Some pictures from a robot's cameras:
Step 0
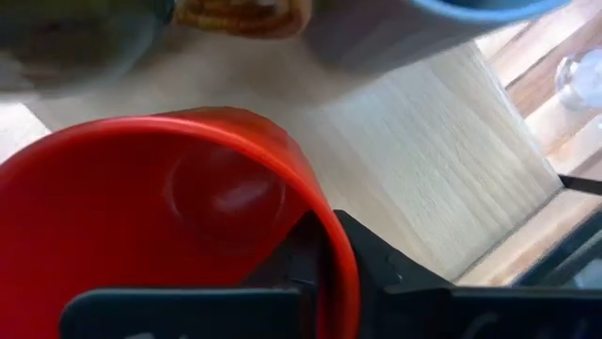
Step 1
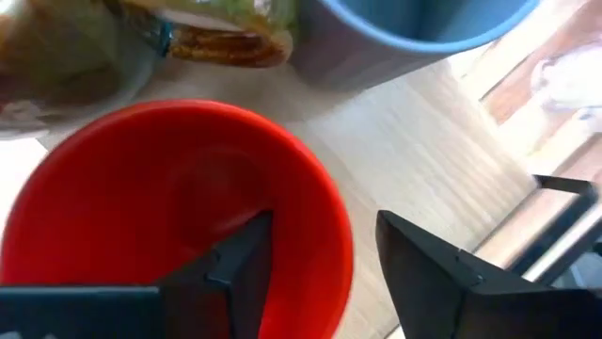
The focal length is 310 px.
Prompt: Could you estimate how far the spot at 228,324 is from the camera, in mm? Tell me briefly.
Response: Close to 56 millimetres.

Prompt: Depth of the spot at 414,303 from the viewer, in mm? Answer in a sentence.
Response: Its depth is about 77 millimetres.

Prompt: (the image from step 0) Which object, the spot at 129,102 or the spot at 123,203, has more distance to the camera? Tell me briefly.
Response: Looks like the spot at 129,102.

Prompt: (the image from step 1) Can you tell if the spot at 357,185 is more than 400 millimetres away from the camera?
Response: No

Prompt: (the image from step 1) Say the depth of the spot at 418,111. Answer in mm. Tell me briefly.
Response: 177 millimetres or so.

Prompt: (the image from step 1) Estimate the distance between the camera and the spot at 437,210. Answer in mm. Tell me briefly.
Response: Roughly 179 millimetres.

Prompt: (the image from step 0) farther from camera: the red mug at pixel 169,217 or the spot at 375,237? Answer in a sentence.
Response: The red mug at pixel 169,217 lies farther out.

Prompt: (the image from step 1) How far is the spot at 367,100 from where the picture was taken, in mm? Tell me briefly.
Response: Depth: 173 millimetres.

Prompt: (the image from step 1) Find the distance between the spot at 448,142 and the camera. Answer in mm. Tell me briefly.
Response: 179 millimetres or so.

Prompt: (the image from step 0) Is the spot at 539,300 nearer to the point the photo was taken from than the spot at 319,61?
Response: Yes

